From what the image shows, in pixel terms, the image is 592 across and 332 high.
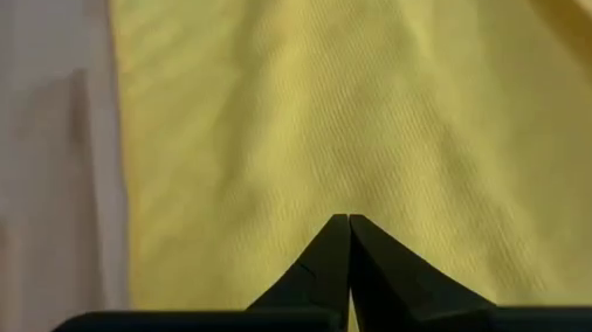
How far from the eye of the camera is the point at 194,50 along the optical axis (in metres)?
0.20

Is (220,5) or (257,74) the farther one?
(220,5)

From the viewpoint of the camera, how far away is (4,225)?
0.587 ft

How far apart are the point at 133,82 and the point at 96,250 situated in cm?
8.6

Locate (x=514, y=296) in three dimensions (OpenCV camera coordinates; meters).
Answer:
(0.075, 0.045, 0.127)

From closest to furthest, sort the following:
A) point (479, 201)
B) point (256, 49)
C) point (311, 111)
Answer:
point (479, 201), point (311, 111), point (256, 49)

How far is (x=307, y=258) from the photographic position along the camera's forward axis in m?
0.08

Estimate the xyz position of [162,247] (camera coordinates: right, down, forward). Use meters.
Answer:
(-0.055, 0.034, 0.160)

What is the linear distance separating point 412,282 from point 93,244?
148mm

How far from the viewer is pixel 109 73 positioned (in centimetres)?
20.5

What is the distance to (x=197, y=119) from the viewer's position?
0.598ft

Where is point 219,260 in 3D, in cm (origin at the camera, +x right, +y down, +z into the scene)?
(-3.0, 3.8, 15.3)

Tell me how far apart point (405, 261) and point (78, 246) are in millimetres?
149

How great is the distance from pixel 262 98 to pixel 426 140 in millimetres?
77

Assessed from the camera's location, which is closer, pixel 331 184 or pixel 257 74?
pixel 331 184

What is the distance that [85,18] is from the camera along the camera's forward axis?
0.23m

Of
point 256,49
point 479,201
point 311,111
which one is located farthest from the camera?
point 256,49

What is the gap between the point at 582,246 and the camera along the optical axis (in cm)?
12.9

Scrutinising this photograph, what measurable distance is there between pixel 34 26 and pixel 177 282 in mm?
185

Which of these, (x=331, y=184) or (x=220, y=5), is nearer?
(x=331, y=184)

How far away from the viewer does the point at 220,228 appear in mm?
158

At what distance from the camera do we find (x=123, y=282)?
157 mm

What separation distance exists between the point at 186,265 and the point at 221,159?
0.05 meters
